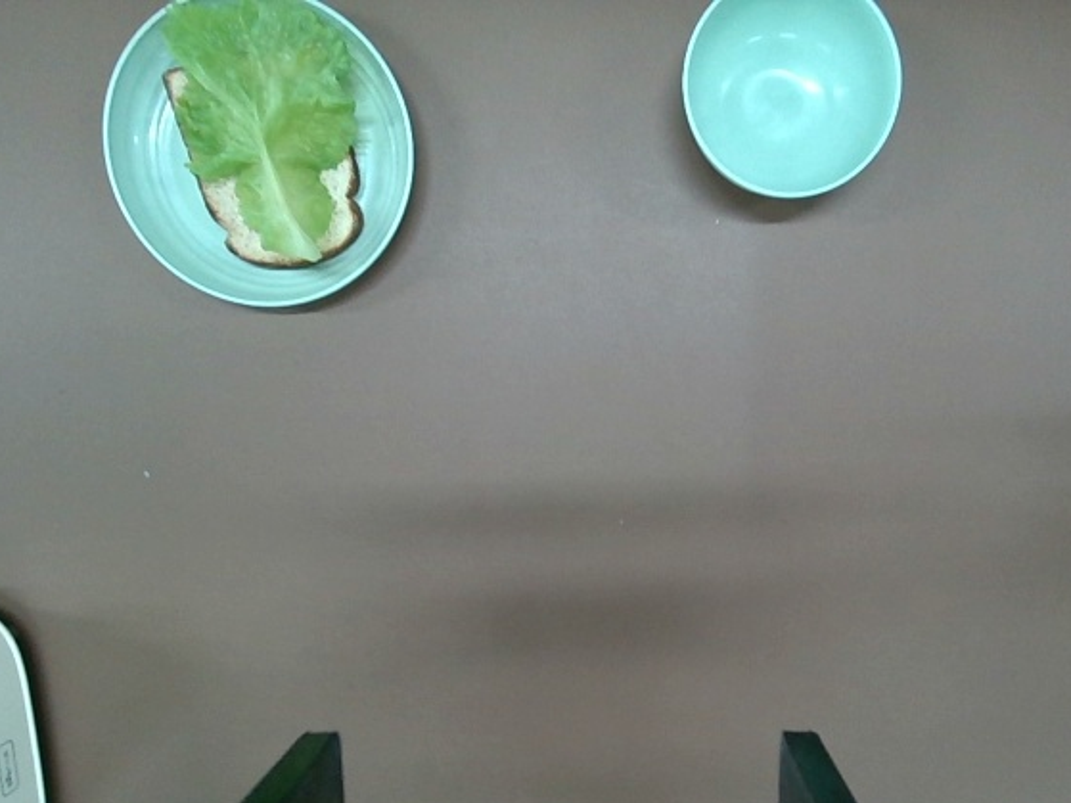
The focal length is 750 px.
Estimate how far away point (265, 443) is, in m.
0.531
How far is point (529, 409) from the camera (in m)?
0.528
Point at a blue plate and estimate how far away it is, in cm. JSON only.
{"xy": [154, 186], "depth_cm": 48.9}
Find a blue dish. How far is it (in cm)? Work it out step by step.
Pixel: (792, 81)
Endpoints: (684, 99), (899, 99)
Size in pixels = 899 - 684 = 215 px
Physical size ~ 13.1 cm
Depth = focal length * physical size / size in pixels = 750 * 13.1 / 215 = 45.7 cm
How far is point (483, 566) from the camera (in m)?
0.546
